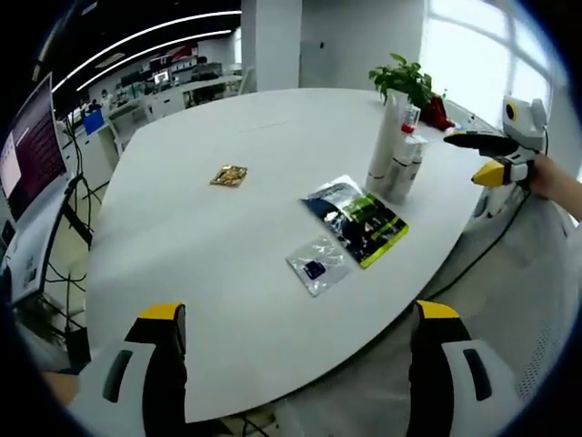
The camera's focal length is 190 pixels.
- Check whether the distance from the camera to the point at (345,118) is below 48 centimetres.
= no
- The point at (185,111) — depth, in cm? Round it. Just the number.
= 77
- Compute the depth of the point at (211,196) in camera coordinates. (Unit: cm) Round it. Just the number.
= 32
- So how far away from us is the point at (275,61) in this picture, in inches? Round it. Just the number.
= 83
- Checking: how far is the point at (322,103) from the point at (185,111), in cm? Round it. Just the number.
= 70
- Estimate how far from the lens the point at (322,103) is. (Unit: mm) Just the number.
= 777
